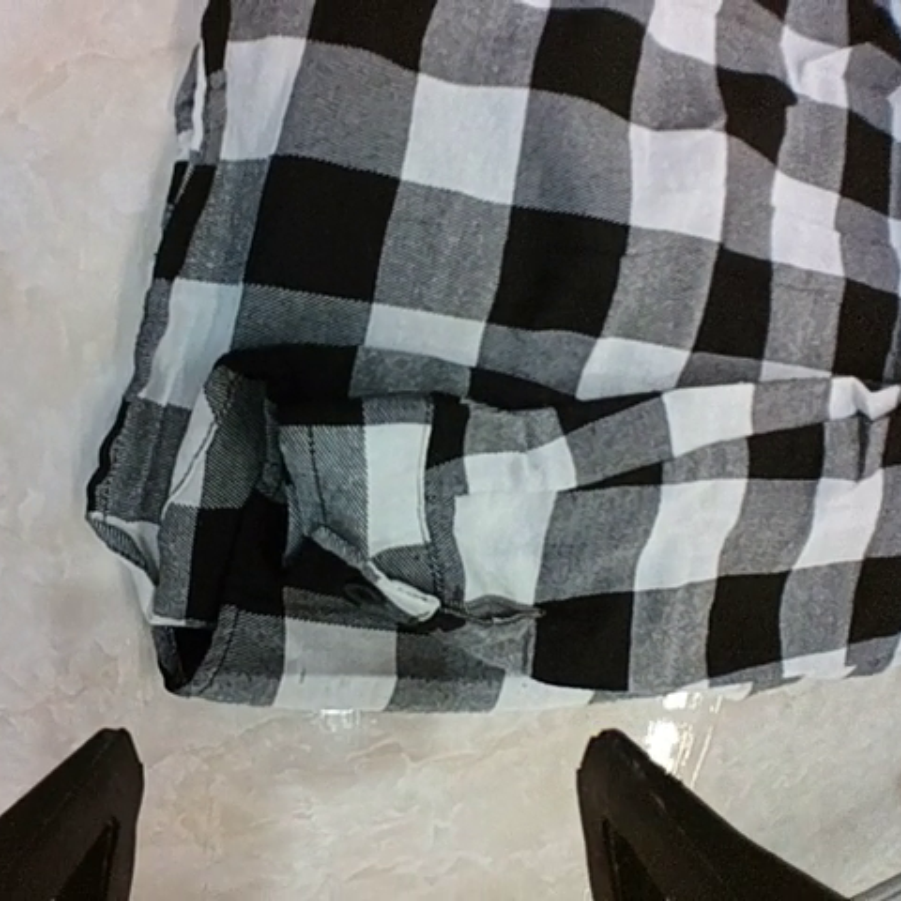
[INFO] fingertip-to-shirt at pixel (547,385) lateral offset (centimetres; positive means right): +6.0
[INFO] tool tip to the shirt at pixel (547,385) along axis (centimetres): 12.6
[INFO] Wrist image vertical direction from the gripper axis for the shirt at pixel (547,385): up
